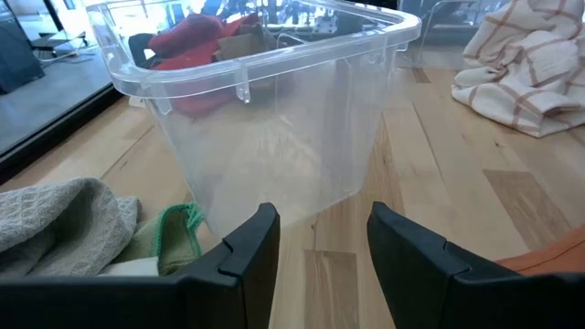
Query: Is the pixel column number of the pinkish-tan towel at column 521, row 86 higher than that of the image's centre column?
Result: Yes.
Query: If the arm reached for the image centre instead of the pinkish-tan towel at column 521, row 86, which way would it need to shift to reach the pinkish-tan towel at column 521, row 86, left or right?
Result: Right.
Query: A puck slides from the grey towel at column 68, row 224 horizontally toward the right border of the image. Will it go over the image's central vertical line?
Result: Yes.
